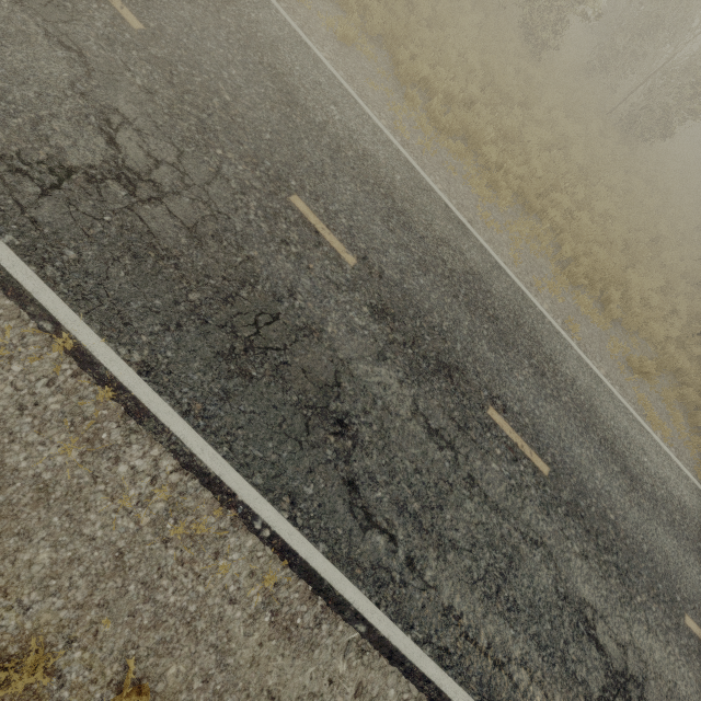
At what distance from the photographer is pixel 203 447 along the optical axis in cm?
407

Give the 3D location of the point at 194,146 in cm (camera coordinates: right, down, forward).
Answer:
(-235, -308, 528)

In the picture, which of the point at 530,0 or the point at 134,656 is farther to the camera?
the point at 530,0

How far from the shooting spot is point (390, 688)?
4227mm

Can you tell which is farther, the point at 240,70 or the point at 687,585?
the point at 687,585

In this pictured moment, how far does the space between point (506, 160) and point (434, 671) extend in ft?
37.3

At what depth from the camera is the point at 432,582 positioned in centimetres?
473

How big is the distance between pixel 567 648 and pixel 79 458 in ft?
23.7

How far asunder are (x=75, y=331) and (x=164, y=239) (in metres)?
1.58

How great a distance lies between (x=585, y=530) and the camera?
6.30 m

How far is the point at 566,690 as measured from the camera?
16.7 feet

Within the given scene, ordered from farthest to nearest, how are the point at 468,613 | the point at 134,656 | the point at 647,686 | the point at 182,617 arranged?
the point at 647,686
the point at 468,613
the point at 182,617
the point at 134,656

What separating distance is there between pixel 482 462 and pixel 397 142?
701cm

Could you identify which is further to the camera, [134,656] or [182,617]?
[182,617]

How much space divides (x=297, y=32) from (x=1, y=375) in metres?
8.61

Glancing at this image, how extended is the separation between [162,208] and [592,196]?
531 inches

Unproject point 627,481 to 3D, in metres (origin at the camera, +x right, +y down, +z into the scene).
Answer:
(5.84, 2.76, 7.40)

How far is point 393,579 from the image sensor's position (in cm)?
453

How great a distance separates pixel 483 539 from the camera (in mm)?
5289

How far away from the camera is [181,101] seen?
5445mm

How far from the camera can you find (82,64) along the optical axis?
4.90 metres

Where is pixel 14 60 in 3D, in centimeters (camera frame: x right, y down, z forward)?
(-432, -373, 451)

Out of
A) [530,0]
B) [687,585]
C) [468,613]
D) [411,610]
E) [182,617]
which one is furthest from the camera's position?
[530,0]
